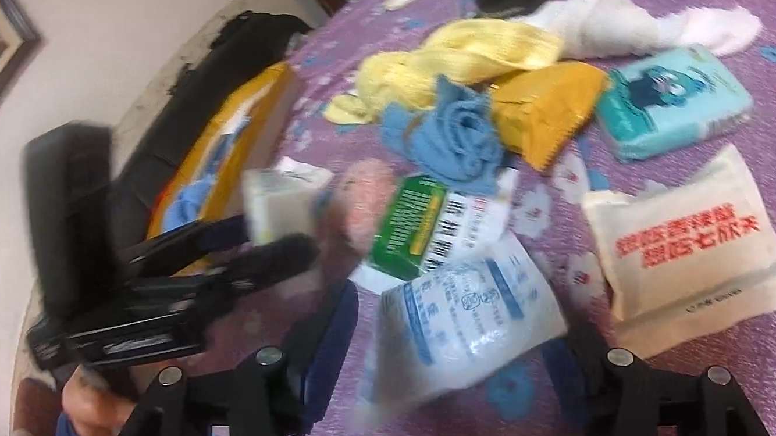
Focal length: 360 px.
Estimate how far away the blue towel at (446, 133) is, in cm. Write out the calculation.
Actual size ≈ 4.7 cm
Opposite edges: (429, 175), (467, 87)
Size in the image = √((467 − 429)² + (175 − 87)²) = 96 px
Depth = focal length × actual size ÷ size in the image = 360 × 4.7 ÷ 96 = 17.6 cm
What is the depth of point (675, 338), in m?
0.09
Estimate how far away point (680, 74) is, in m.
0.14
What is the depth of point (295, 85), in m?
0.42
